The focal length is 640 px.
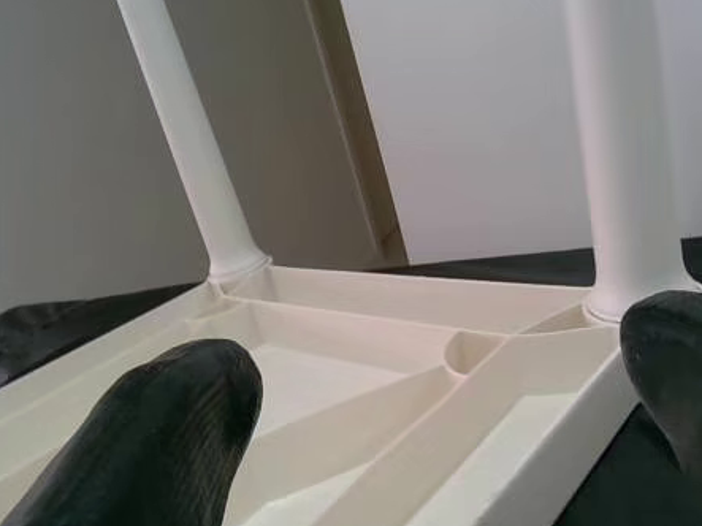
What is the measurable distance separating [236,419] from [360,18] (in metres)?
0.561

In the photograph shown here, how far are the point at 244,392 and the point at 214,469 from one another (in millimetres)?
15

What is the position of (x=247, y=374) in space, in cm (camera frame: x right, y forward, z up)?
(-1.6, 9.7, -1.7)

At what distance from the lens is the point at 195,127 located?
1.683ft

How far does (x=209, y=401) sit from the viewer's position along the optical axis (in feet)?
0.272

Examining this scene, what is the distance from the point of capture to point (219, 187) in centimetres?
52.6

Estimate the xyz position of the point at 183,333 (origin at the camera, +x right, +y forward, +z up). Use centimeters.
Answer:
(-12.1, 46.7, -5.1)

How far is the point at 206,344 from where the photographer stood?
96mm

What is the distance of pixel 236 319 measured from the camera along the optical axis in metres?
0.479

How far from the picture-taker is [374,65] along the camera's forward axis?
23.70 inches

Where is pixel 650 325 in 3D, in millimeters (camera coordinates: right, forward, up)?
(44, 90, -9)

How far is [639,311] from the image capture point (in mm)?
95

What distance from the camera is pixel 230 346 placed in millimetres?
99

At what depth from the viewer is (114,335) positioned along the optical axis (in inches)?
17.67

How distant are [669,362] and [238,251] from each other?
0.464m
